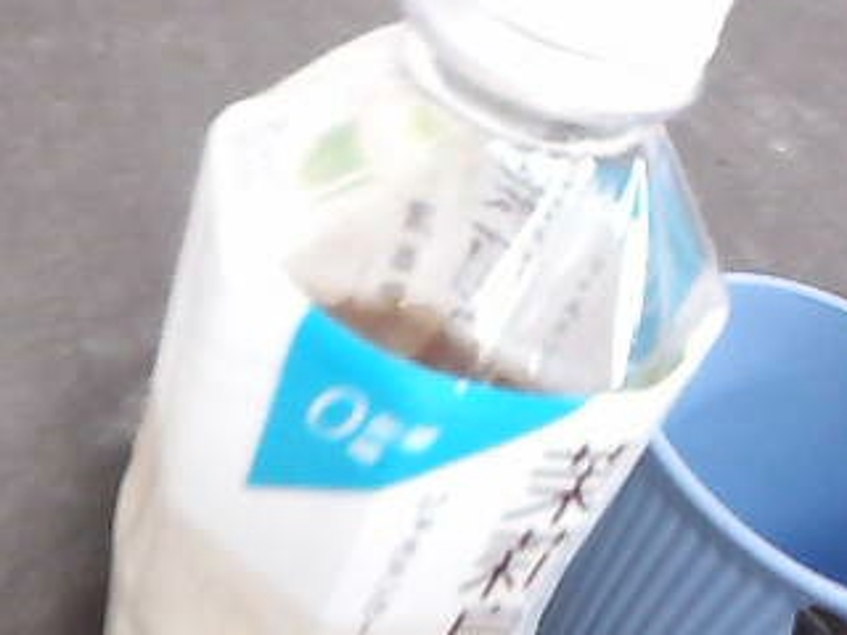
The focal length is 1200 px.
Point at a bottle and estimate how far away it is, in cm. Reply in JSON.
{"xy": [445, 308], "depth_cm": 12.6}
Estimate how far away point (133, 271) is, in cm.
37.8
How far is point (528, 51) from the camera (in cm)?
11.5
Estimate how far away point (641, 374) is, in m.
0.133
